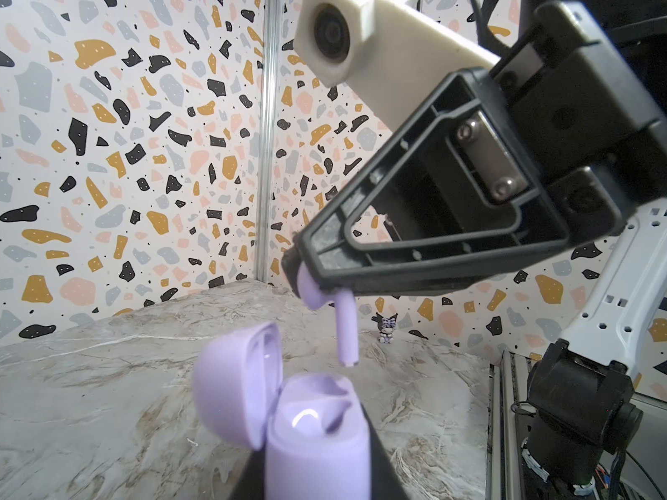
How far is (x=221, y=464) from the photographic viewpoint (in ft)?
0.982

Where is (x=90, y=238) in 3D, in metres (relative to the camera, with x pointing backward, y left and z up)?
(-0.538, 0.494, 0.021)

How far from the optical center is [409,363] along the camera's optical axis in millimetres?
557

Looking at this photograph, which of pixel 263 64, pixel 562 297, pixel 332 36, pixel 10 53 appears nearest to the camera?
pixel 332 36

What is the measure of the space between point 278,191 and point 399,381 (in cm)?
65.4

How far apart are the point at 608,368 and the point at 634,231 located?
15.1 cm

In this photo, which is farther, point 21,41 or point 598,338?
point 21,41

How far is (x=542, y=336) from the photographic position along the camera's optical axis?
63.5cm

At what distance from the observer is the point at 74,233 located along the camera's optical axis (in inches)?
20.29

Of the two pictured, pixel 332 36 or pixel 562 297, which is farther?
pixel 562 297

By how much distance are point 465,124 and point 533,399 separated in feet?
1.173

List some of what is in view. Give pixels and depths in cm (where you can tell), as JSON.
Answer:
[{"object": "hinged lid", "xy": [236, 380]}, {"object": "rounded lavender plastic charging case", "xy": [313, 446]}, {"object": "small lavender stemmed earbud", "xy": [345, 324], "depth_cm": 8.3}]

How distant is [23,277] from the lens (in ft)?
1.504

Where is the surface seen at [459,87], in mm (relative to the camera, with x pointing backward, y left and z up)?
(-101, -42, 51)

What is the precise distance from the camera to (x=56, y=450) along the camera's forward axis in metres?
0.283

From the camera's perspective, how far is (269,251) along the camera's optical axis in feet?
3.166

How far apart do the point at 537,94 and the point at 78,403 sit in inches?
21.03

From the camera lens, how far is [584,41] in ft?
0.291
